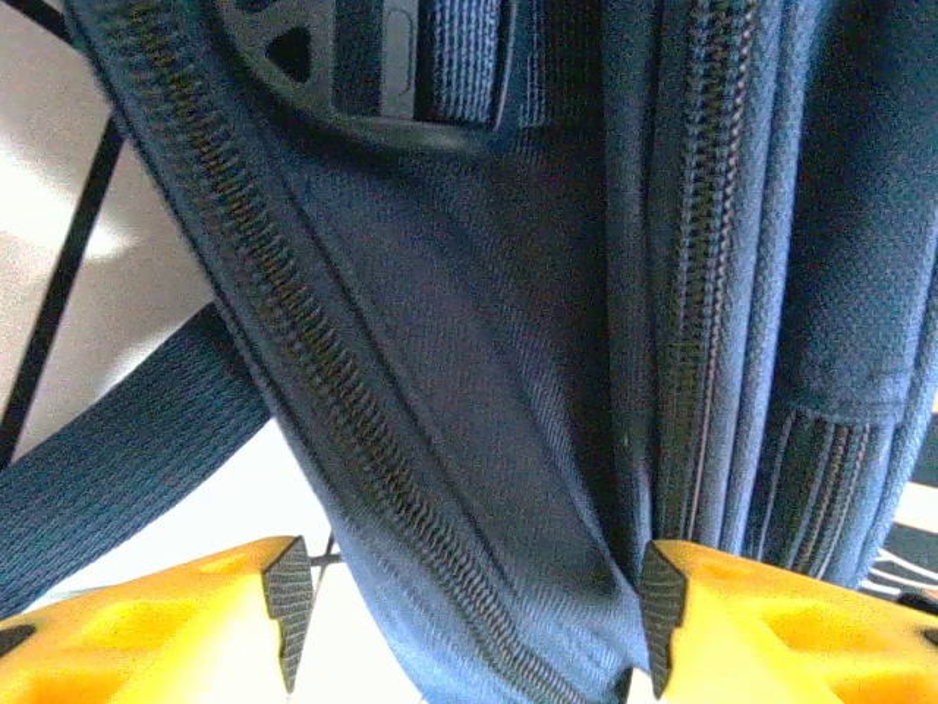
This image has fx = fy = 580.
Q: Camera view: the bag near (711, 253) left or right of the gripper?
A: Compared with the jaws, the bag near (711, 253) is off to the right.
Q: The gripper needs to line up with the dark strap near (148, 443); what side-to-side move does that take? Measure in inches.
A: The arm's lateral step to align the jaws with the dark strap near (148, 443) is 2.2 inches to the left.
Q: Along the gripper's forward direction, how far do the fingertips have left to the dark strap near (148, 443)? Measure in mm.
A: In the gripper's forward direction, the gap from the tips to the dark strap near (148, 443) measures 13 millimetres.
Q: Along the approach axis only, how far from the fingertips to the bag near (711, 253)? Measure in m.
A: Depth-wise, along the approach, the bag near (711, 253) lies in front of the fingers by 0.011 metres.
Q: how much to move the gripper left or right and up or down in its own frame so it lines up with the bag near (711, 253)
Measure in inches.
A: The sideways and vertical offset from the gripper's axis to the bag near (711, 253) is 1.3 inches to the right and 1.9 inches up.
